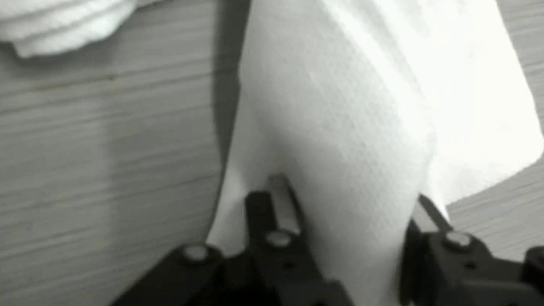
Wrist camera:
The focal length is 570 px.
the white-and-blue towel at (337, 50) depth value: 0.138 m.
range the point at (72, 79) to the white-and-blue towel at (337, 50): 0.070 m.
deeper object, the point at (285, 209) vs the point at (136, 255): The point at (136, 255).
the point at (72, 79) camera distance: 0.147 m.
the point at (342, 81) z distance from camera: 0.139 m.
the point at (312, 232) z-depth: 0.153 m.
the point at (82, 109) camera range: 0.151 m.
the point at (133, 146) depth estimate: 0.160 m.
